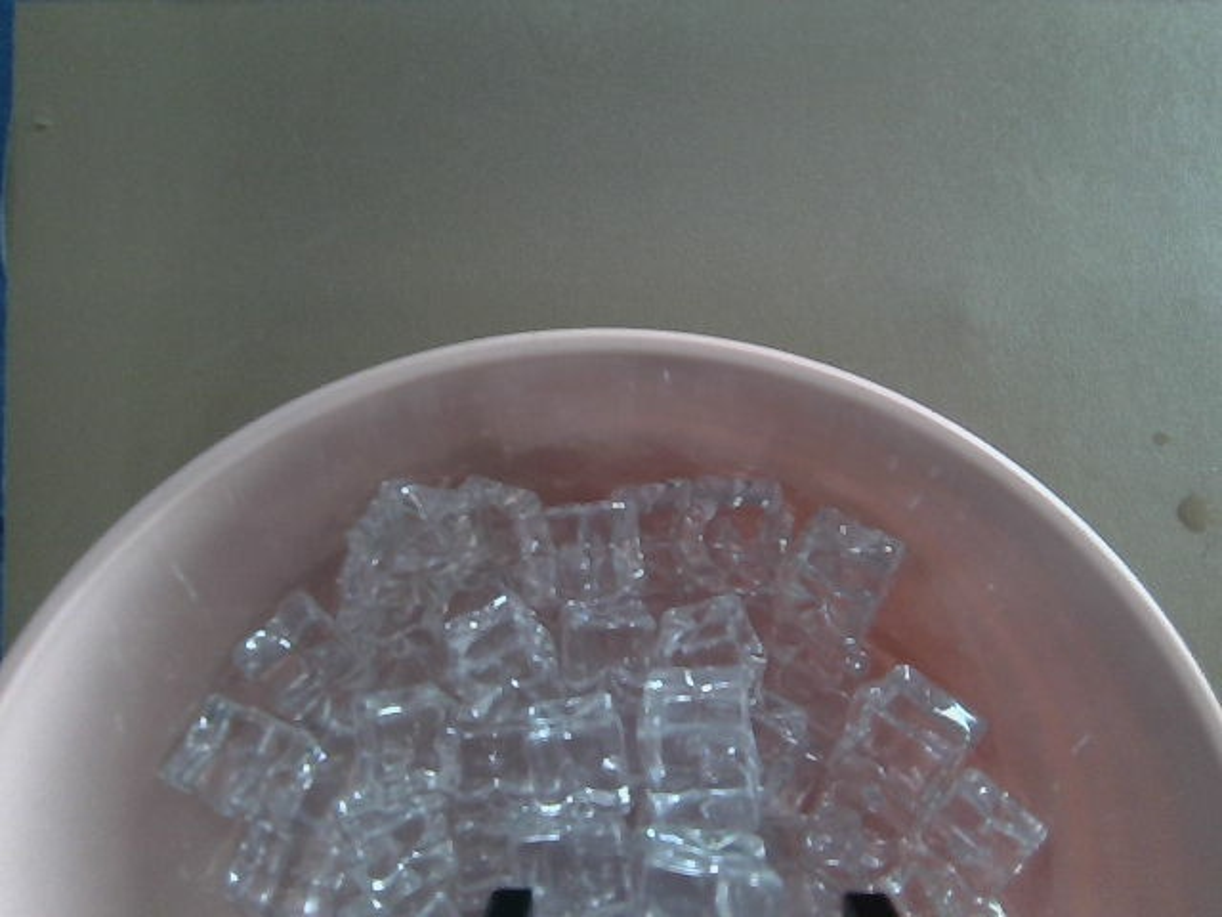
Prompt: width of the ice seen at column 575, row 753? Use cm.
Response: Around 2.0 centimeters across.

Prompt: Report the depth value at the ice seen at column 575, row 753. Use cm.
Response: About 17.7 centimeters from the camera.

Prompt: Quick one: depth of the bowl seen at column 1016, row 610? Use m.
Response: That's 0.154 meters.

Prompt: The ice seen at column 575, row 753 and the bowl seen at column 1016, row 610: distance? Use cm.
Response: Estimated: 8.8 centimeters.

